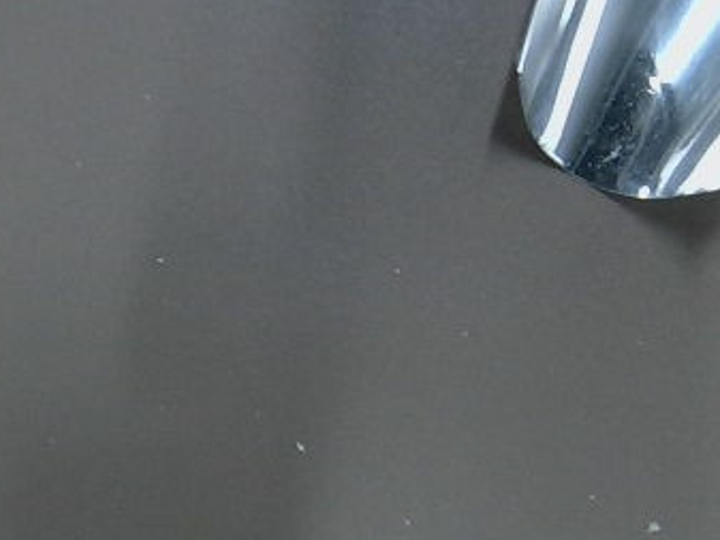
Any idea how far the surface at (x=379, y=188) is from the surface at (x=558, y=368)? I need it in cm. -> about 7.4 cm
Any idea how far the surface at (x=174, y=205) is from the surface at (x=259, y=506)? I need it in cm. -> about 9.3 cm
Any idea how far the surface at (x=298, y=477) is from the surface at (x=340, y=348)? I need it in cm. -> about 4.0 cm
Give me the range from the camera to the surface at (x=174, y=205). I need it in cm. -> about 29.2 cm
Is the surface at (x=259, y=506) nearer than 10 cm to the camera or not? -> no
